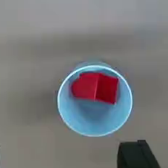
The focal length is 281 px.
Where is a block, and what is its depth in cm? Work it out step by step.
Location: (95, 88)
Endpoints: (92, 100), (96, 72)
Size in pixels = sqrt((96 - 92)^2 + (100 - 72)^2) = 28 px
Actual size: about 3.1 cm
Distance = focal length * actual size / size in pixels = 281 * 3.1 / 28 = 31.1 cm
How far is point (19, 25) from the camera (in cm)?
35.3
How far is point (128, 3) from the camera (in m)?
0.346
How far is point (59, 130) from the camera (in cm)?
37.9
